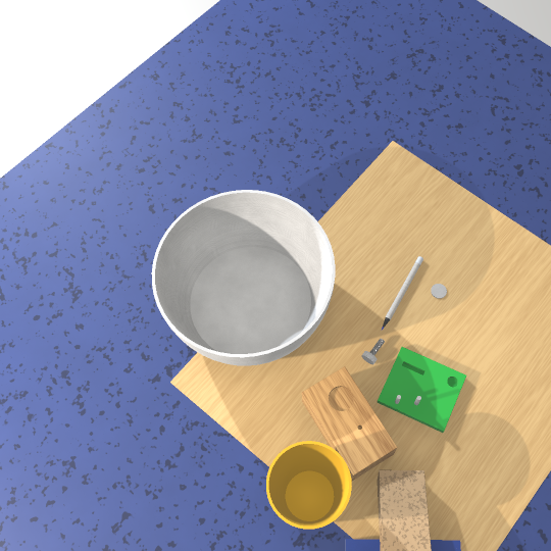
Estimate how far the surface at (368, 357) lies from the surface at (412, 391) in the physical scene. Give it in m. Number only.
0.069
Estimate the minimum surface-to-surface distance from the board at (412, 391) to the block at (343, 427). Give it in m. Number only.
0.018
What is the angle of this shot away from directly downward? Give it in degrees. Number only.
24
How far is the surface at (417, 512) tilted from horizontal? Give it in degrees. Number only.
15
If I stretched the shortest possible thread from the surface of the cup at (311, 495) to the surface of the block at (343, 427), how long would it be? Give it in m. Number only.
0.013
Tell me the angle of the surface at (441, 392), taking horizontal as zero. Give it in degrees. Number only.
0
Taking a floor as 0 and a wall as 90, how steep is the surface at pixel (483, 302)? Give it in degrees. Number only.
0
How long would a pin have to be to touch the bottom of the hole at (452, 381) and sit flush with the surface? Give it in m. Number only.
0.006
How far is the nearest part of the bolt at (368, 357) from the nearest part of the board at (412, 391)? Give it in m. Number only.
0.022
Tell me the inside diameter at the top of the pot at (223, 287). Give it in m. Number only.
0.214
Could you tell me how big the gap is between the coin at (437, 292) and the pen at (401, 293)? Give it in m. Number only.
0.027
